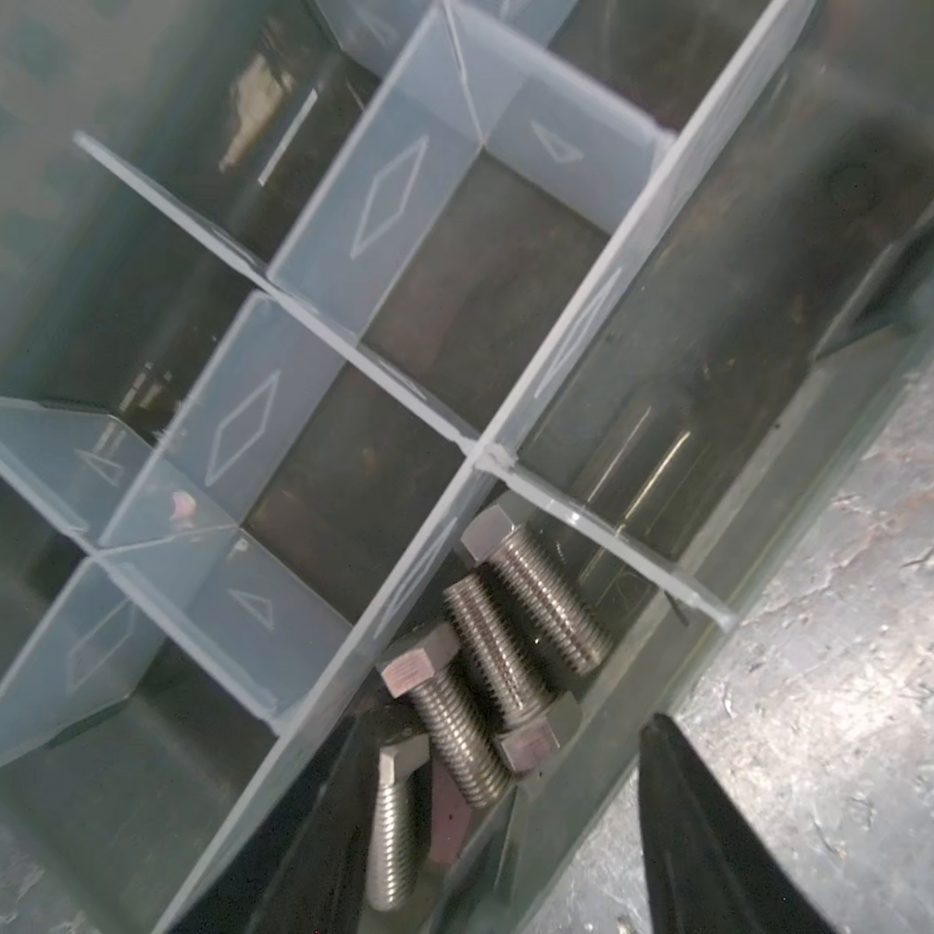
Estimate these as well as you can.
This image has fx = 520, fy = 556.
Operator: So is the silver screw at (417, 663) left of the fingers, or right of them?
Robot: left
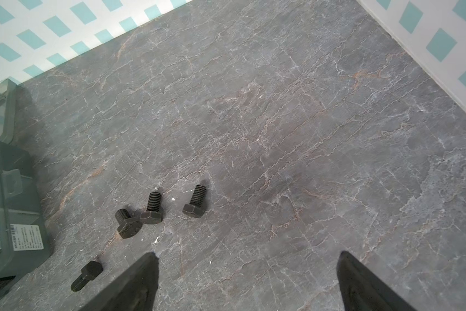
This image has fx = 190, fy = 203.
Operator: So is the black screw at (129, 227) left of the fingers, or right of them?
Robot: left
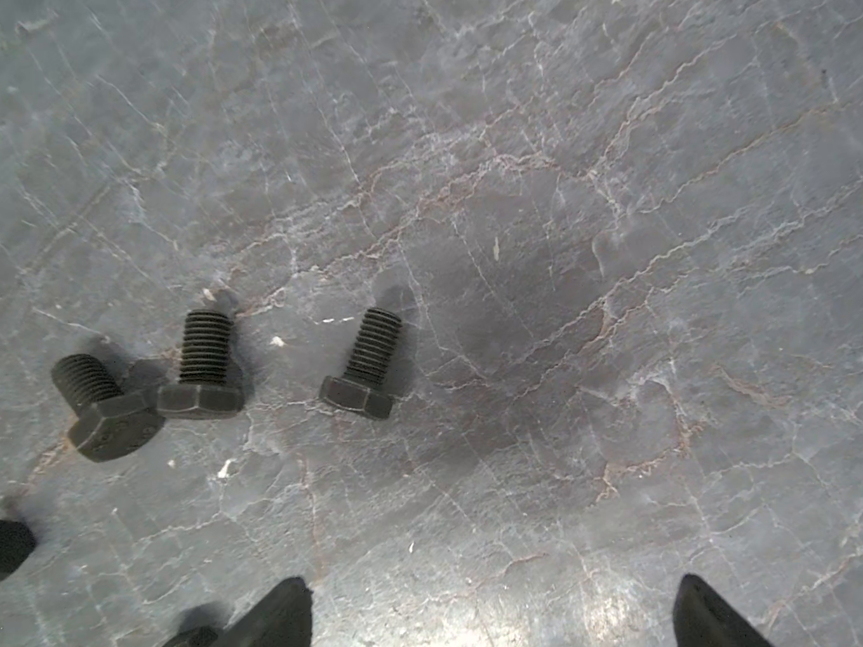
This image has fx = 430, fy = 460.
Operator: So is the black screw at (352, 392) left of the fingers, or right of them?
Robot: left
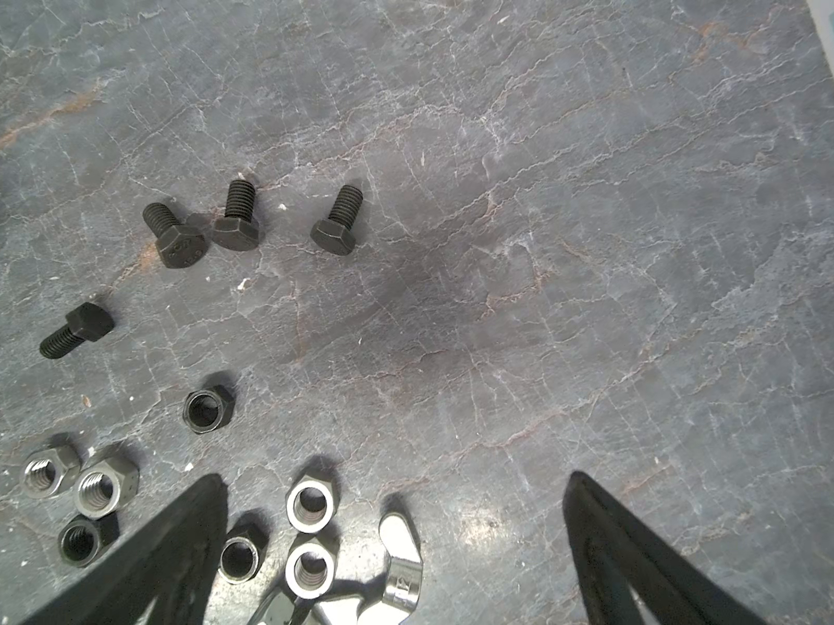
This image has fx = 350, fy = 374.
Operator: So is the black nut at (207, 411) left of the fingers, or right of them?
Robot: left
